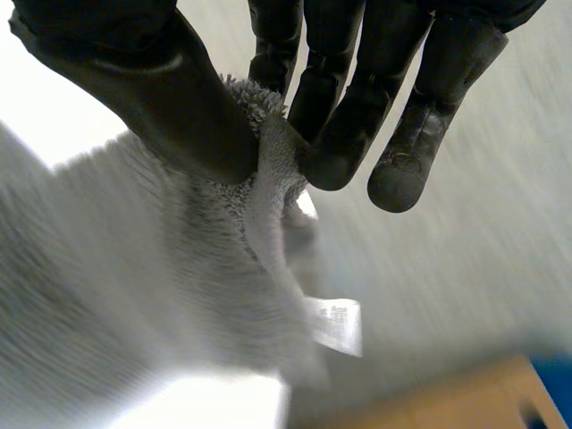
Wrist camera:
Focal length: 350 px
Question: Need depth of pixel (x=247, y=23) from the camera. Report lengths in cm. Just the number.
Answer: 55.4

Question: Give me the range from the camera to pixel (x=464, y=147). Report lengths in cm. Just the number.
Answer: 58.4

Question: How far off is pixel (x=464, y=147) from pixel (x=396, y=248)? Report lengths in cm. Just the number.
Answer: 22.0

